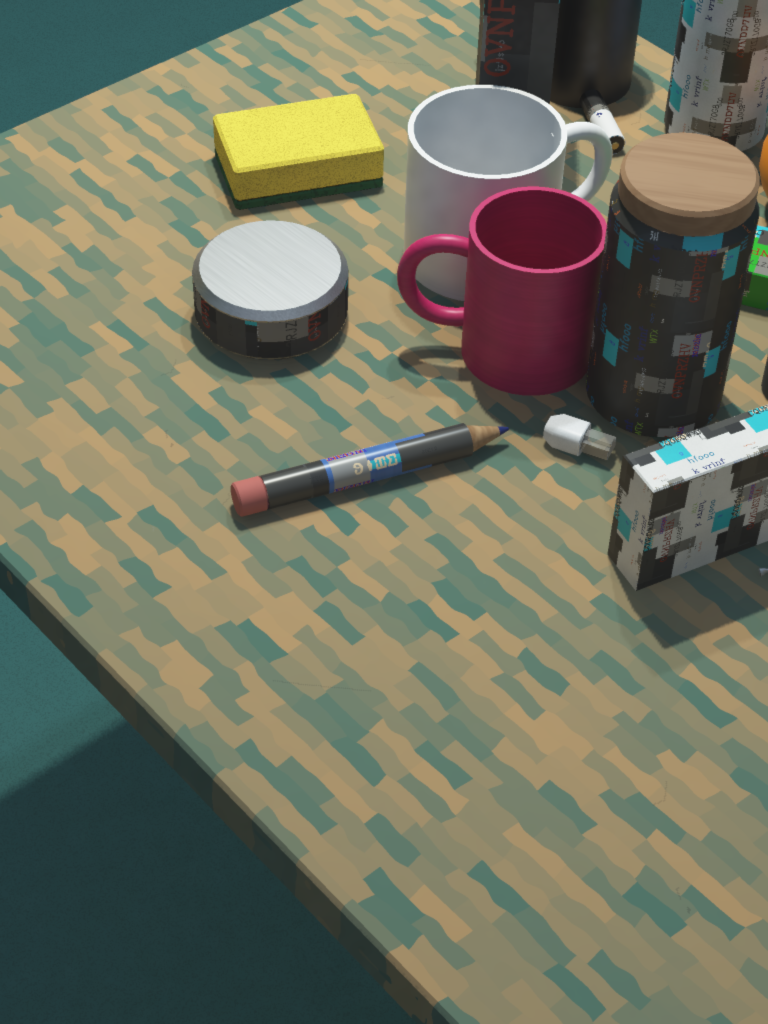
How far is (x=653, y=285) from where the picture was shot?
3.033 ft

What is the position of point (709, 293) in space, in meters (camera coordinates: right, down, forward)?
(0.158, -0.106, 0.926)

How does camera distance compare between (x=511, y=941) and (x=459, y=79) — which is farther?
(x=459, y=79)

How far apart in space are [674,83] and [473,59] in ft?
0.490

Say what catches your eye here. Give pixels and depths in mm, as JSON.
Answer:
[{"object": "sponge", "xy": [298, 151], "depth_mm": 1119}, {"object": "can", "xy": [270, 290], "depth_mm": 1024}]

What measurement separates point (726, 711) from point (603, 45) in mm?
481

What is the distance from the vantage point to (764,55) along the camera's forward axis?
1121 mm

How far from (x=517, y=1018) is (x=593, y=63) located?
0.639 metres

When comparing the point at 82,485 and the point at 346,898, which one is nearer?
the point at 346,898

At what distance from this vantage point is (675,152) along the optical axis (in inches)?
36.43

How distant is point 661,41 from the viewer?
7.852 ft

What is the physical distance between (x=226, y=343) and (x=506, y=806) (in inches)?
12.75

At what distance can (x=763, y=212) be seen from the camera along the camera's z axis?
3.729 feet

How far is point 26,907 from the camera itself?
1.518m

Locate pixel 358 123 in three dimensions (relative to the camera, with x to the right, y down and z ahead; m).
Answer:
(-0.015, -0.232, 1.140)

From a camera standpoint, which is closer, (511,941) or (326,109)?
(511,941)

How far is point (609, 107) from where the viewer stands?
3.963 feet

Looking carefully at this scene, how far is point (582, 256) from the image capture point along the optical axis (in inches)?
40.27
